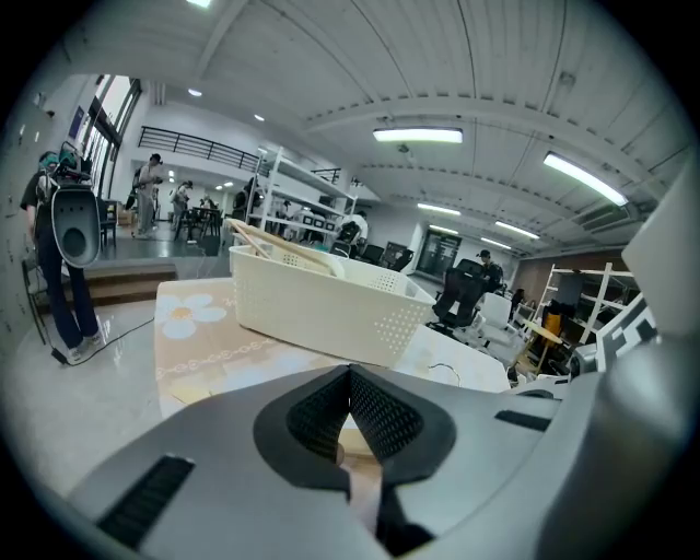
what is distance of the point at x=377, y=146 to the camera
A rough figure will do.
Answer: 2.63 m
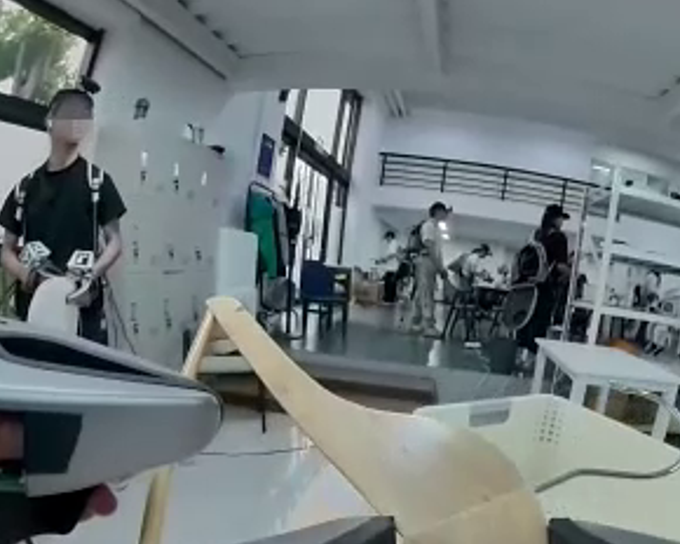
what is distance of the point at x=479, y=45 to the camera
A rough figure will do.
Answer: 2.51 m
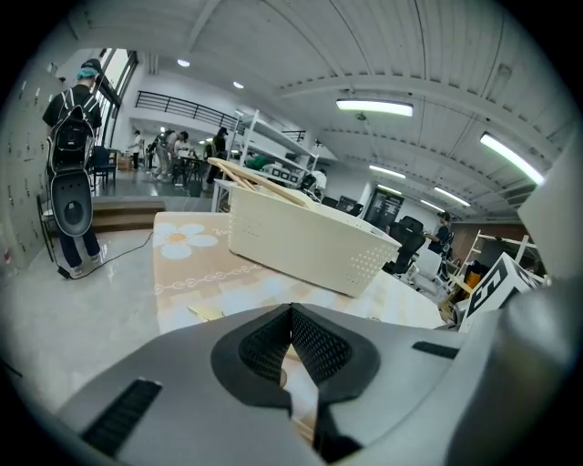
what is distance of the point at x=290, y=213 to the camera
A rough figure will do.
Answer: 0.23 m
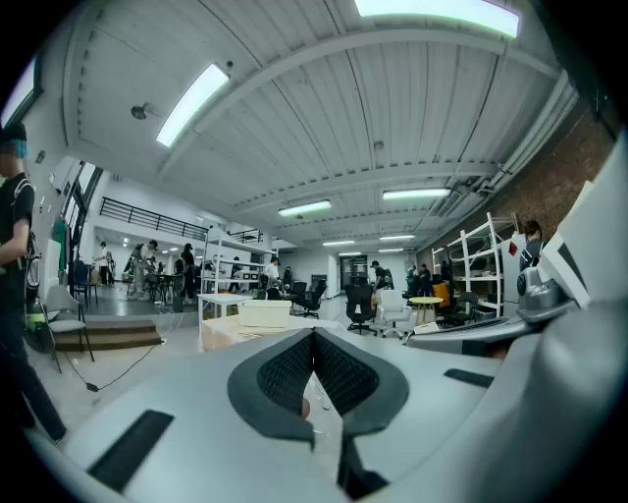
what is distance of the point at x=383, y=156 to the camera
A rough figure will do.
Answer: 1.93 m
